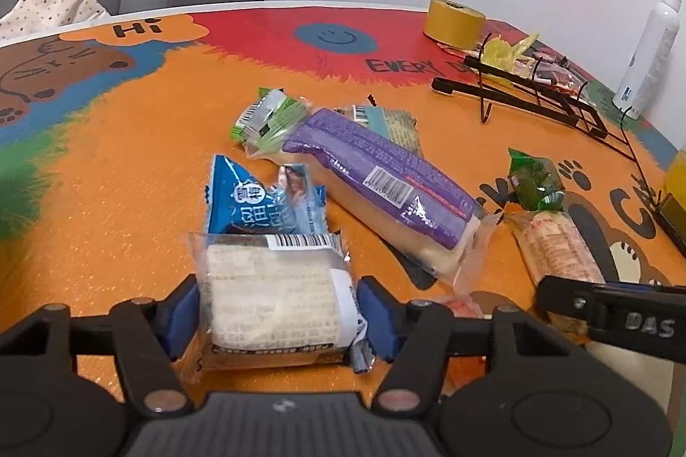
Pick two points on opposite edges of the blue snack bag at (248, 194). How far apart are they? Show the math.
Actual size ≈ 5.7 cm
Edges: (206, 194), (324, 194)
Apparent size = 324 - 206 = 118 px
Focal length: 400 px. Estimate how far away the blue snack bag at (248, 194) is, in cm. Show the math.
Depth = focal length · actual size / apparent size = 400 · 5.7 / 118 = 19.3 cm
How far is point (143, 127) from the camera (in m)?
0.26
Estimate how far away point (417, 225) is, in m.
0.19
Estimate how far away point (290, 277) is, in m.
0.14
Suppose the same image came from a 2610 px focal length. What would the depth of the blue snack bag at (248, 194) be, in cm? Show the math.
Depth = focal length · actual size / apparent size = 2610 · 5.7 / 118 = 126.1 cm
